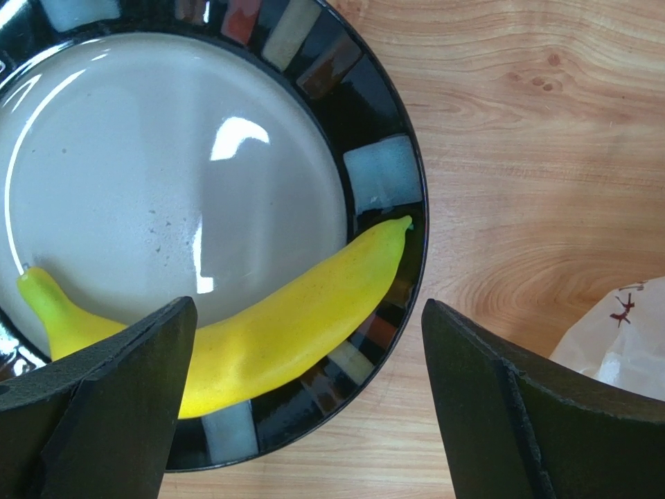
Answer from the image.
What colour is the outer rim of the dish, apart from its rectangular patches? The rim is black.
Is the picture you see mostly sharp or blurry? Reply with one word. Sharp
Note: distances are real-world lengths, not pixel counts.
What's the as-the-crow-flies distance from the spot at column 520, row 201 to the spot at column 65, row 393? 20.2 centimeters
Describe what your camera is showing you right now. Two dark gripper fingers are in front of a plate holding a yellow banana on a wooden surface, with a whitish plastic item at the right edge.
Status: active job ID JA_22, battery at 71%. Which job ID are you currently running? The active job ID is JA_22.
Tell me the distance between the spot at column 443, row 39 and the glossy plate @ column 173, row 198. 13.5 centimeters
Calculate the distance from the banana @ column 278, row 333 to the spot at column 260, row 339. 0.8 centimeters
